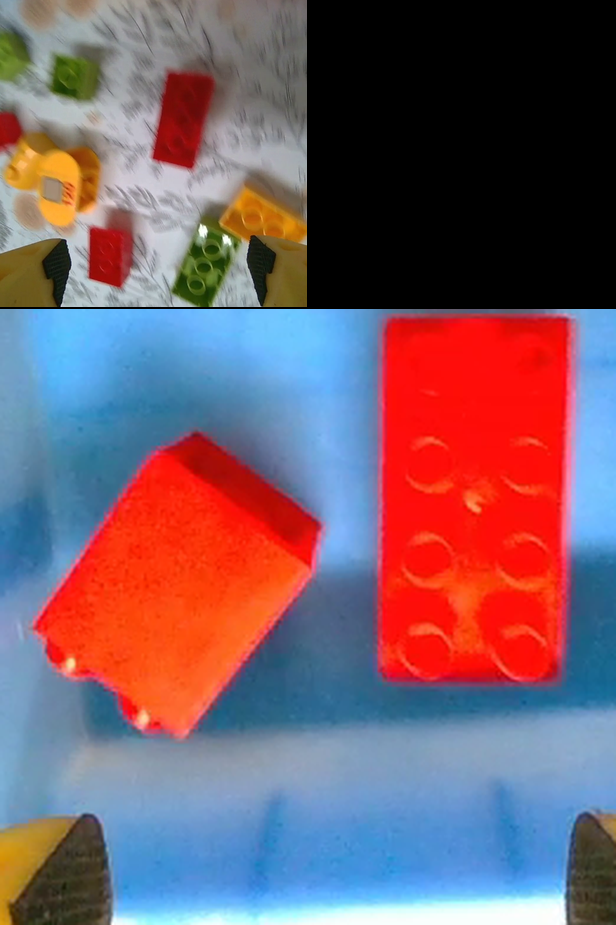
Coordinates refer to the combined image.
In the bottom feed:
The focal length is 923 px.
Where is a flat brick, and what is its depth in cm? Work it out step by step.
Location: (478, 498)
Opposite edges: (472, 680), (478, 316)
Size in pixels = sqrt((478 - 472)^2 + (680 - 316)^2) = 364 px
Physical size: about 6.1 cm
Distance from the camera = focal length * physical size / size in pixels = 923 * 6.1 / 364 = 15.5 cm
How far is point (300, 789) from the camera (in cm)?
17.5
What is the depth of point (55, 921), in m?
0.08
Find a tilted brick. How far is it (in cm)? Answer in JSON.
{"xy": [176, 581], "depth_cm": 15.1}
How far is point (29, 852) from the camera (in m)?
0.08
